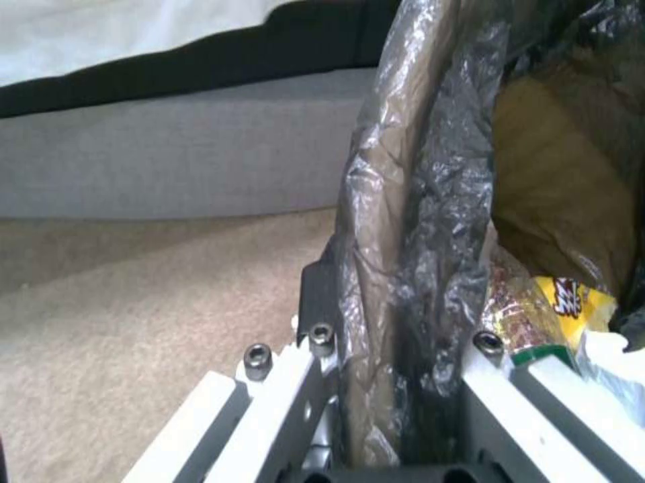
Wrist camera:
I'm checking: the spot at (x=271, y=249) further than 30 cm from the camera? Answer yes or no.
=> yes
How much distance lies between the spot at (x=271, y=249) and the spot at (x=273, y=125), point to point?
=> 13.9 cm
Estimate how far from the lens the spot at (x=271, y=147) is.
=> 46.0 cm
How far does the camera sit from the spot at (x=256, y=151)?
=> 46.5 cm
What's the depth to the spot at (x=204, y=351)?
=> 43.9 cm
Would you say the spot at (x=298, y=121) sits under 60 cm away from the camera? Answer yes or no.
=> yes
